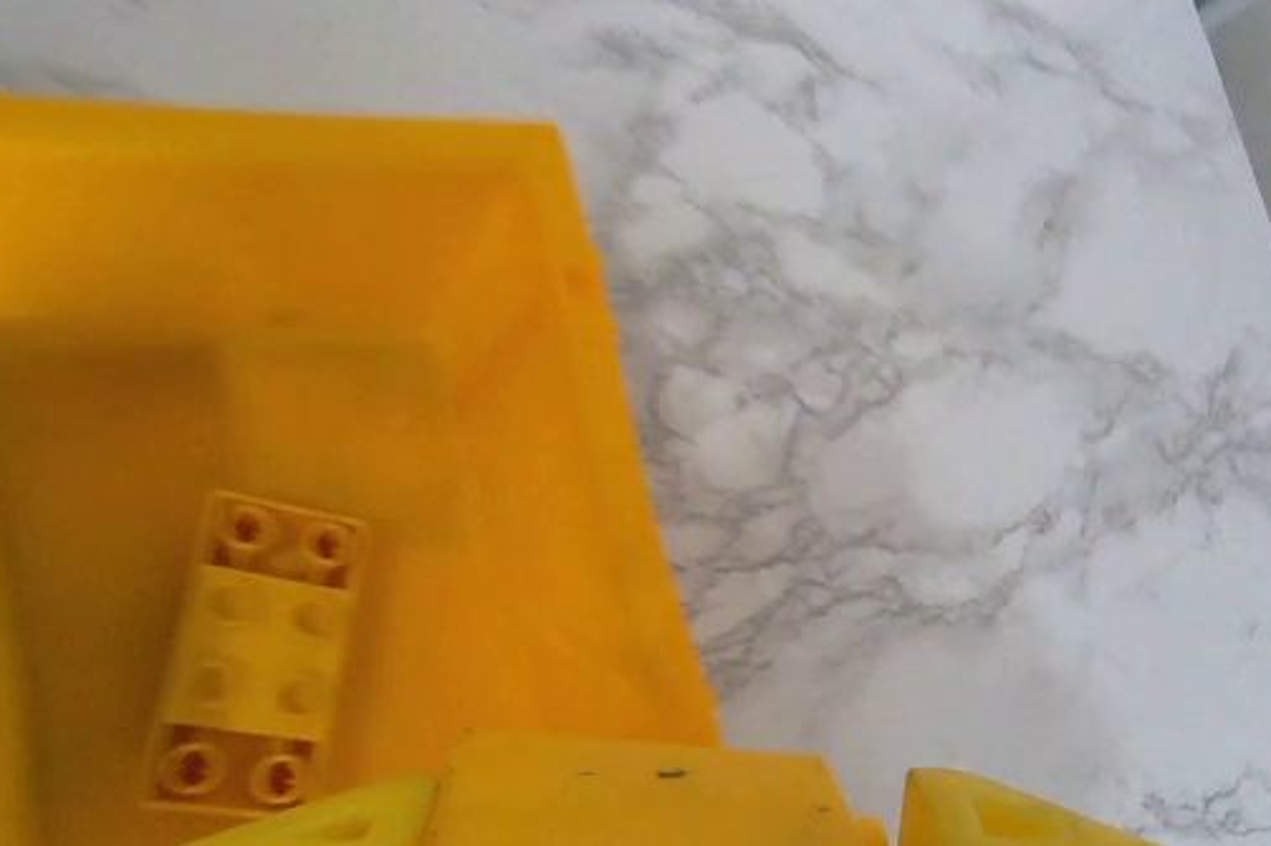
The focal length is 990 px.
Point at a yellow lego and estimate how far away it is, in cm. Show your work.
Position in the image: (259, 652)
Endpoints: (224, 812), (291, 506)
Size in pixels = √((291 − 224)² + (812 − 506)²) = 313 px
Actual size ≈ 6.3 cm
Distance = focal length × actual size / size in pixels = 990 × 6.3 / 313 = 19.9 cm
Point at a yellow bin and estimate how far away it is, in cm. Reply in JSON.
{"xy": [610, 501], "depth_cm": 18.4}
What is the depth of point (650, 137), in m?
0.300
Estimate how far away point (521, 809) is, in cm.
8.3
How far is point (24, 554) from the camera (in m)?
0.200
